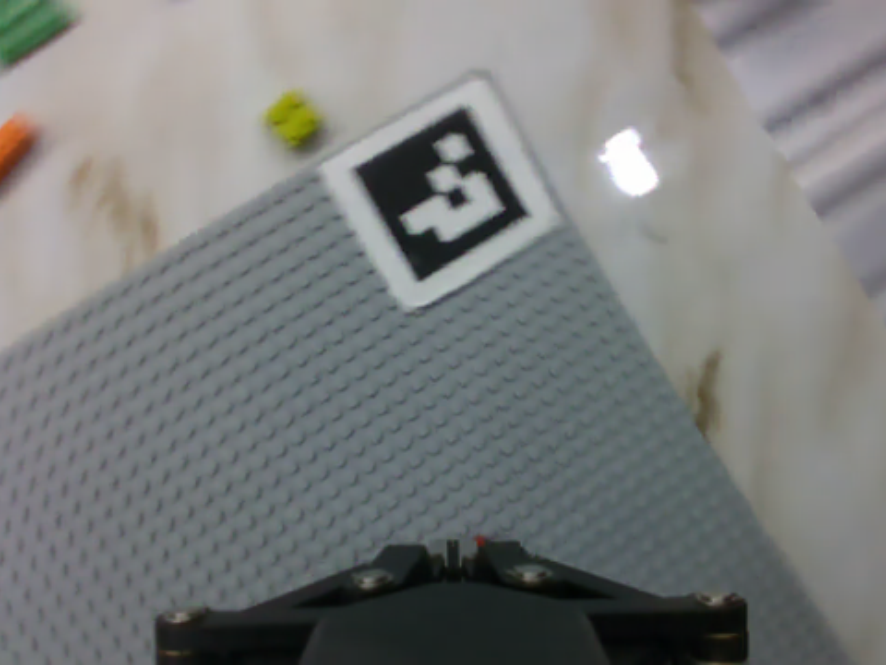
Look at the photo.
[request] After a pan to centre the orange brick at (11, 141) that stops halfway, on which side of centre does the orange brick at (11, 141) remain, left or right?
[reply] left
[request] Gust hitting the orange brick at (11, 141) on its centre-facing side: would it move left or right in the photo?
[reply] left
